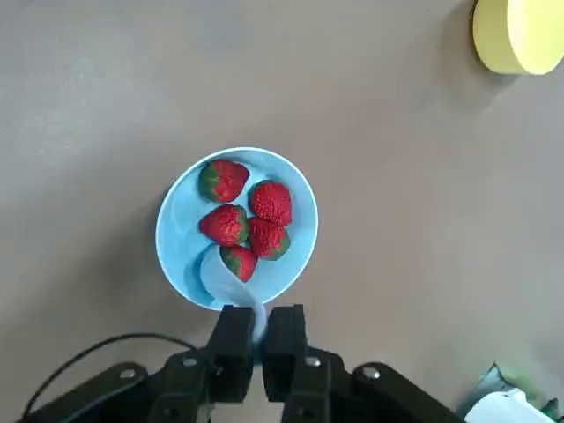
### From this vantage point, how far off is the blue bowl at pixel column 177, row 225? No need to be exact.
It's about 0.25 m away.

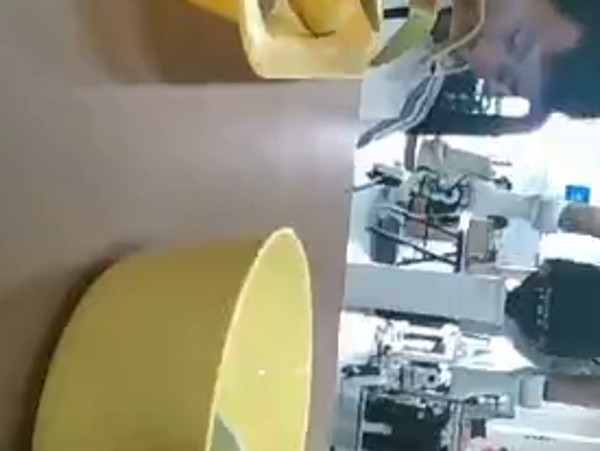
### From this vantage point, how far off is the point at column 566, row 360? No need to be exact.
It's about 2.14 m away.

